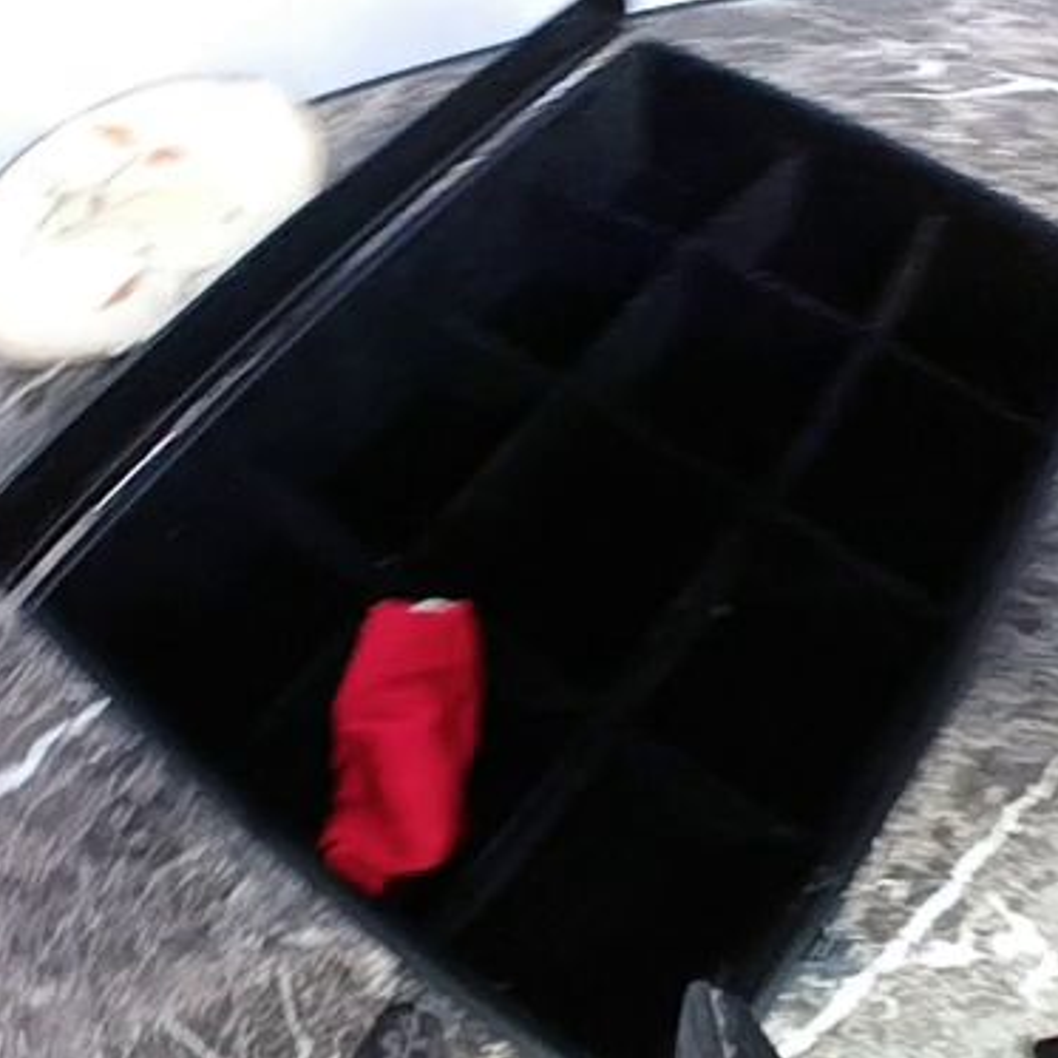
- Say someone nudges the black divided box at x=707, y=392 straight toward the middle of the picture. Would it slide left or right?
(A) left
(B) right
- A
- Which way, left or right, should the robot turn its wrist to bring the black divided box at x=707, y=392 to the middle of the picture?
(A) right
(B) left
- A
